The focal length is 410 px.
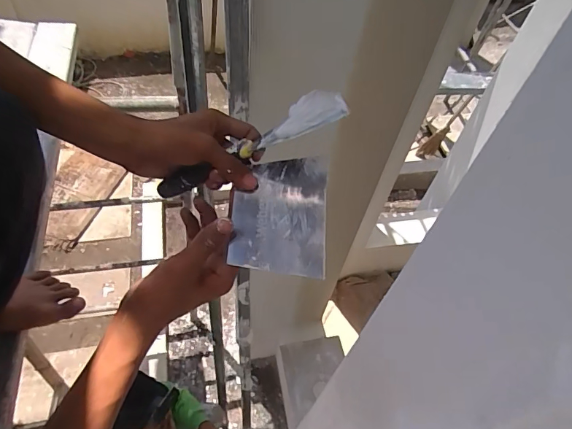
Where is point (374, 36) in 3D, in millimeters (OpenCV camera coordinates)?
(239, -480, 1118)

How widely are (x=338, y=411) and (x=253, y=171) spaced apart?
23.8 centimetres

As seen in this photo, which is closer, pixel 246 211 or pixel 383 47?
pixel 246 211

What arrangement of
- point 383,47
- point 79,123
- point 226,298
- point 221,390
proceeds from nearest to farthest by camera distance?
1. point 79,123
2. point 383,47
3. point 221,390
4. point 226,298

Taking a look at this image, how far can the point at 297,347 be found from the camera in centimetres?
176.4

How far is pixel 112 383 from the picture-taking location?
34.0 centimetres

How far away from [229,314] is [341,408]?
199.5cm

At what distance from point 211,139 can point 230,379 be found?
1.934m

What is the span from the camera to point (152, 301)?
0.357m

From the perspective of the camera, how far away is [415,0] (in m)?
1.044

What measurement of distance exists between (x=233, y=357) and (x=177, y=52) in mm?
1608

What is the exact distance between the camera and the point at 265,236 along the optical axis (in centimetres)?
38.1

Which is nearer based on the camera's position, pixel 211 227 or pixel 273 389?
pixel 211 227

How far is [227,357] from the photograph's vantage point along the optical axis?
2.134 m

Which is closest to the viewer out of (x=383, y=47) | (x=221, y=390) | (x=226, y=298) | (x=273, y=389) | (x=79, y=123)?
(x=79, y=123)

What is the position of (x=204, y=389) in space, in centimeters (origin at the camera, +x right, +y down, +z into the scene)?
(-40.7, 87.4, 204.4)

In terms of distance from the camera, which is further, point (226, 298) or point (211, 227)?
point (226, 298)

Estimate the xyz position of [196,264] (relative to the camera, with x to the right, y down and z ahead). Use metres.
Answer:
(-0.081, 0.045, 0.369)

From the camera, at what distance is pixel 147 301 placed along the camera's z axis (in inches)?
14.06

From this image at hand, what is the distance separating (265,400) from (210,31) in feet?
5.979

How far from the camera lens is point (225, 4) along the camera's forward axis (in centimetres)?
61.1

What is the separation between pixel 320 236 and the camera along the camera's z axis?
1.219ft

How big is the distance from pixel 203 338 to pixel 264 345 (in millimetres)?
339
